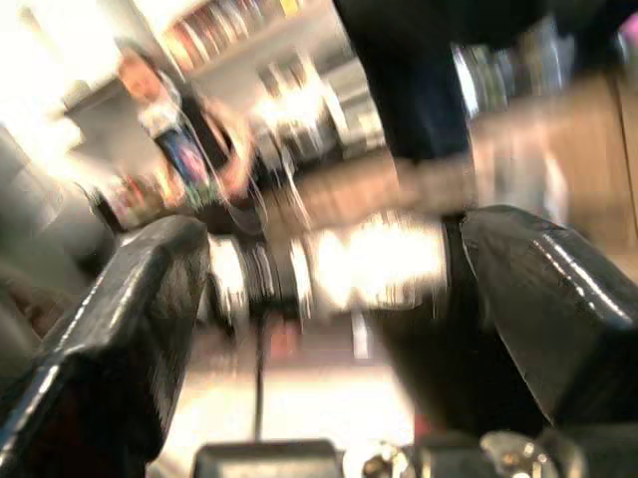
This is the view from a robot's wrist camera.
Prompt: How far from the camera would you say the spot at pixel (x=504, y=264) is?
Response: About 0.082 metres.

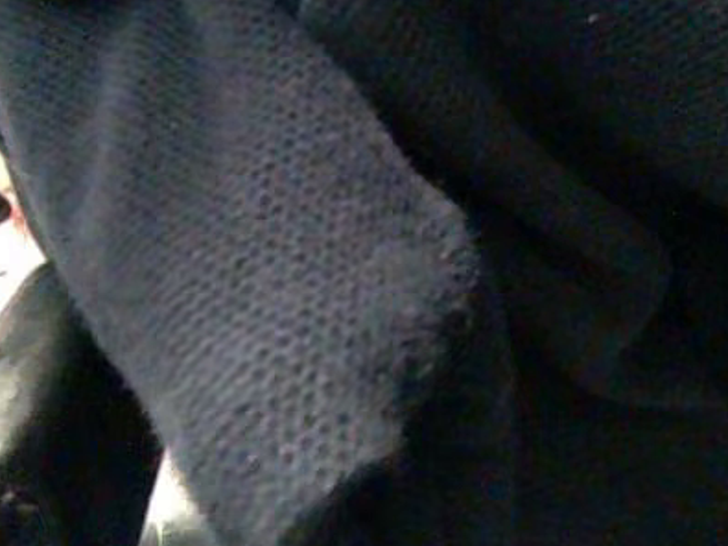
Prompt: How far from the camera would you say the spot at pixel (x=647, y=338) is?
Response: About 0.080 metres.

